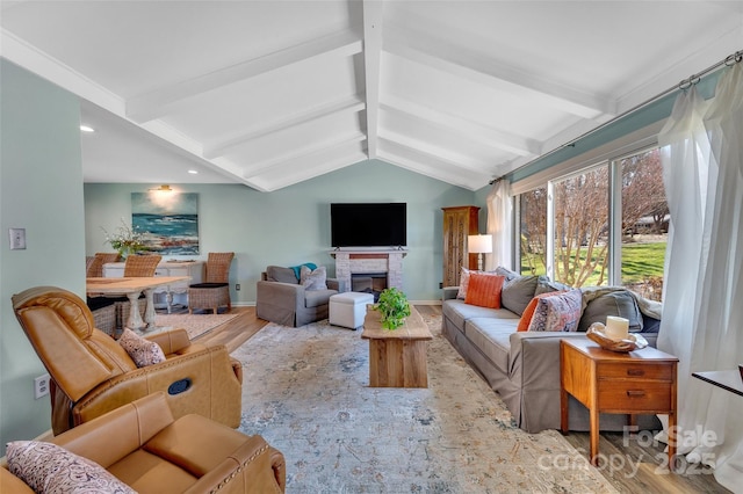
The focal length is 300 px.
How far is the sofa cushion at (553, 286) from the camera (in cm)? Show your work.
Edges: (534, 294), (572, 288)
Real span: about 37.5 cm
Apparent span = sqrt((572 - 534)^2 + (294 - 288)^2) = 38 px
Distance from the camera = focal length * real span / apparent span = 300 * 37.5 / 38 = 296.1 cm
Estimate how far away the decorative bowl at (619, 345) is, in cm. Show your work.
Edges: (587, 329), (646, 346)
Real span: about 35.3 cm
Apparent span = sqrt((646 - 587)^2 + (346 - 329)^2) = 61 px
Distance from the camera = focal length * real span / apparent span = 300 * 35.3 / 61 = 173.6 cm
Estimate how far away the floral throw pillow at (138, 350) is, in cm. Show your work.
Edges: (125, 328), (154, 364)
Real span: about 26.5 cm
Apparent span = sqrt((154 - 125)^2 + (364 - 328)^2) = 46 px
Distance from the camera = focal length * real span / apparent span = 300 * 26.5 / 46 = 172.8 cm
